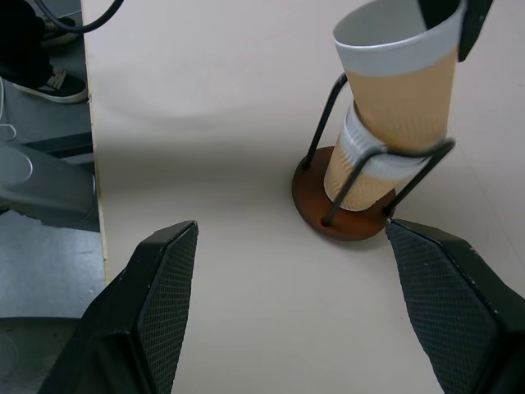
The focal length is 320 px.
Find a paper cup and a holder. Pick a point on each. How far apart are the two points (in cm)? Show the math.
Paper cup: pixel (398, 63), depth ≈ 16.8 cm
Holder: pixel (340, 223), depth ≈ 30.9 cm
Gap across the image ≈ 9.6 cm
Depth gap = 30.9 - 16.8 = 14.1 cm
Total distance = √(gap across the image² + depth gap²) = √(9.6² + 14.1²) = 17.1 cm
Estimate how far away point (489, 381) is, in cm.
6.1
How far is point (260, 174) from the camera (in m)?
0.331
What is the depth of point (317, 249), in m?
0.309
